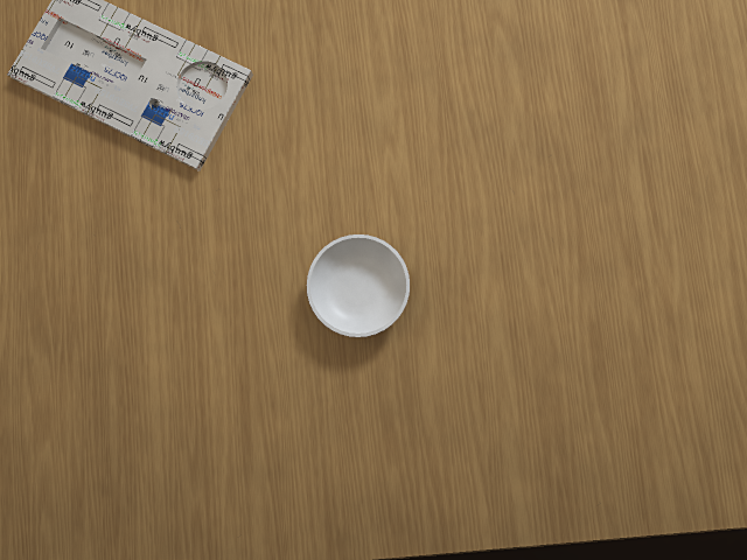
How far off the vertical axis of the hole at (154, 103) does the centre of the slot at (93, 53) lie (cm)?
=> 8.1
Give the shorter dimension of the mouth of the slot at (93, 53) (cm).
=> 3.6
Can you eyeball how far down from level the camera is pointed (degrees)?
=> 83
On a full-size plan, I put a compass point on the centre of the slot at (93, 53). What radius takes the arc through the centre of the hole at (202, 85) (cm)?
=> 11.2
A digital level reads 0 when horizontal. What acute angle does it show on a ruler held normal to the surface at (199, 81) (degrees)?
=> 90
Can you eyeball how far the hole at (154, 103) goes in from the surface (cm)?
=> 0.5
